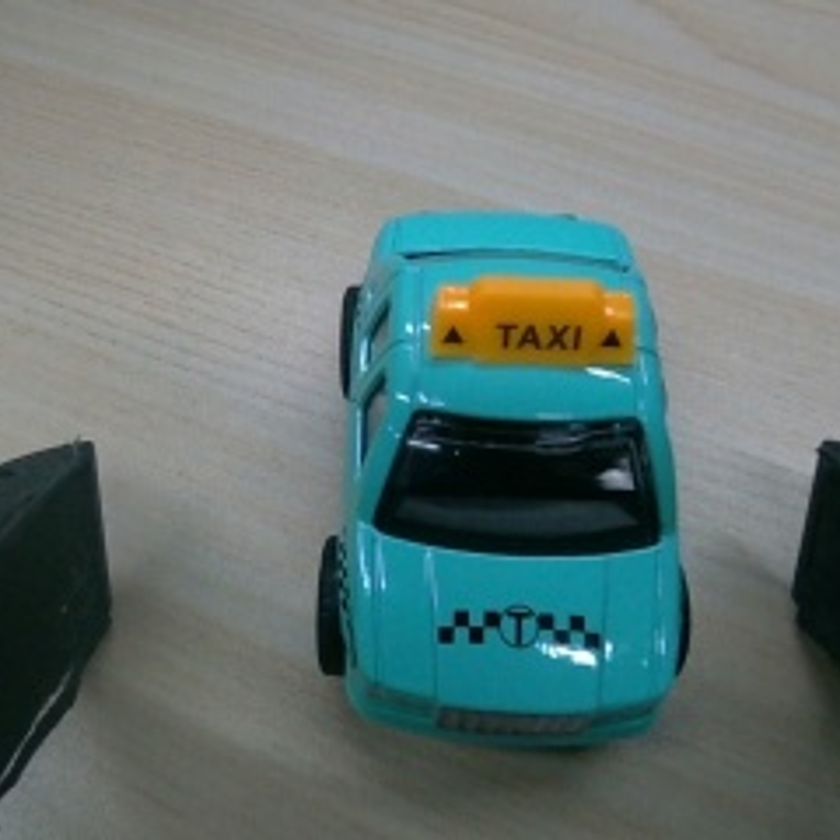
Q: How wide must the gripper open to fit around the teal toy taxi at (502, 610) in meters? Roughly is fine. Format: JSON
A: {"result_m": 0.03}
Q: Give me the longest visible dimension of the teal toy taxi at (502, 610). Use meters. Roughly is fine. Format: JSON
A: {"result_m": 0.06}
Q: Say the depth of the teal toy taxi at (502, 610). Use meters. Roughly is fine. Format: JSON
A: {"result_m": 0.07}
